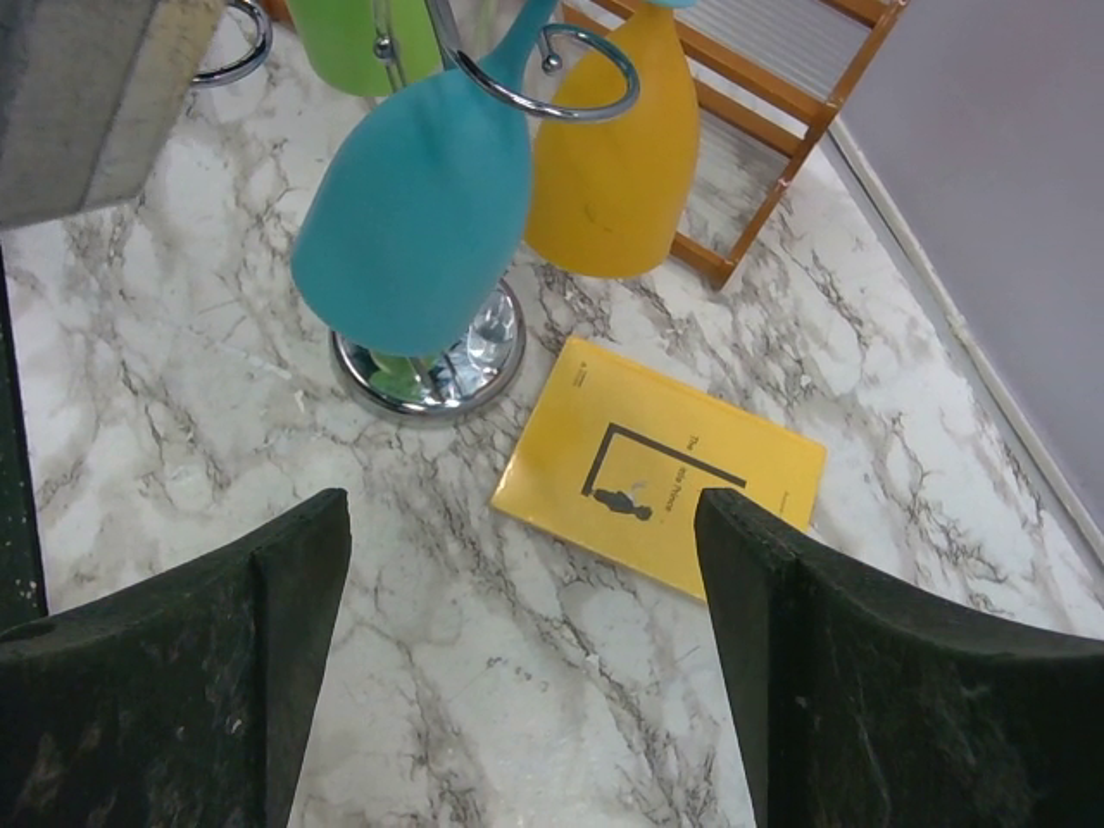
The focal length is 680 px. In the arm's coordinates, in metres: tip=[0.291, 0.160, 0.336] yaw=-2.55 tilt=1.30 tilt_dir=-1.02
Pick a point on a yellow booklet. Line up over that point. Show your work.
Yellow booklet: at (618, 452)
Going straight down, the gripper lands at: (467, 643)
Gap right in the picture ≈ 0.103 m
Gap up in the picture ≈ 0.130 m
Picture right, in the arm's axes = (cos(yaw), sin(yaw)) = (cos(-2.55), sin(-2.55)) = (-0.830, -0.558)
Picture up, in the arm's axes = (-sin(yaw), cos(yaw)) = (0.558, -0.830)
Move = gap right × picture right + gap up × picture up = 0.103 × (-0.830, -0.558) + 0.130 × (0.558, -0.830) = (-0.013, -0.165) m
New position = tip + move = (0.291, 0.160) + (-0.013, -0.165) = (0.278, -0.005) m
Length of the move = √((-0.013)² + (-0.165)²) = 0.166 m
Lined up before moving (within 0.02 m)? 0.166 ≥ 0.02, so no
